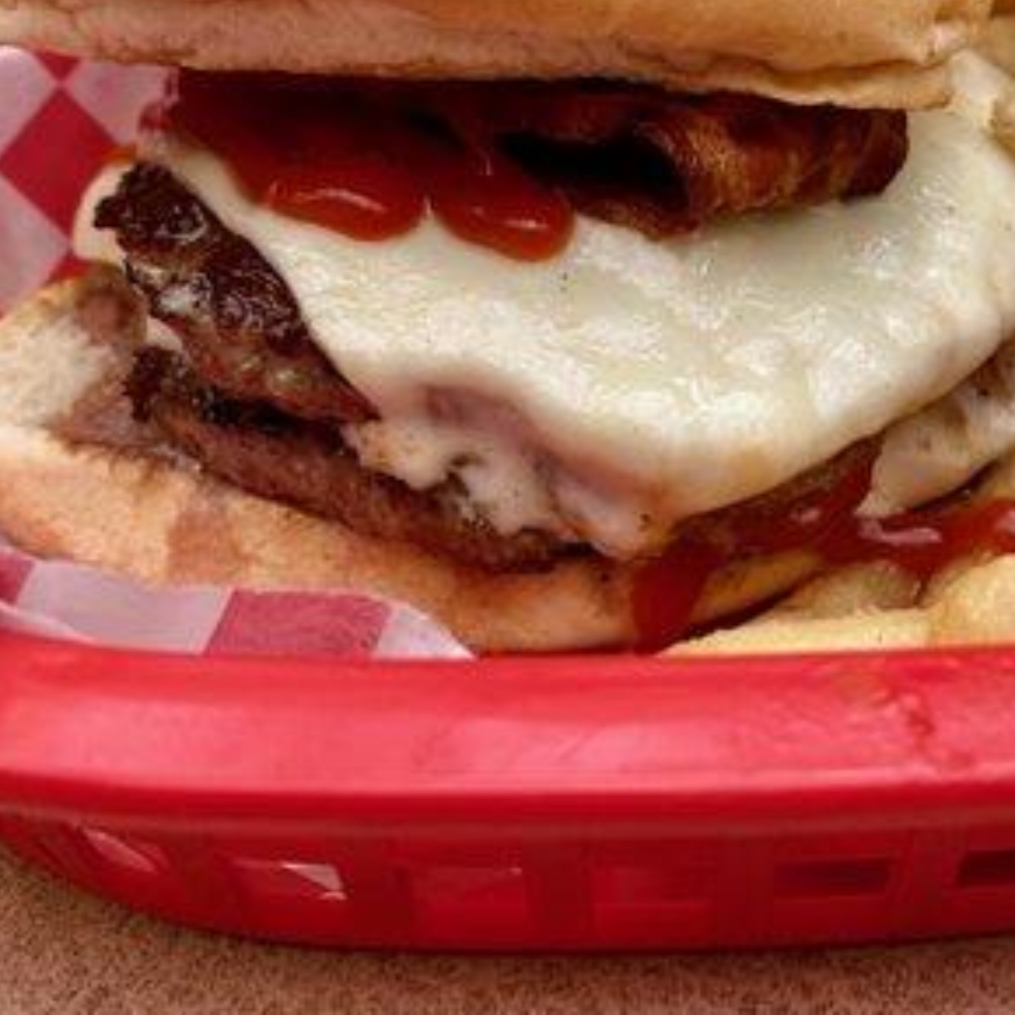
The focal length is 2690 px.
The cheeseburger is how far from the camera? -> 277mm
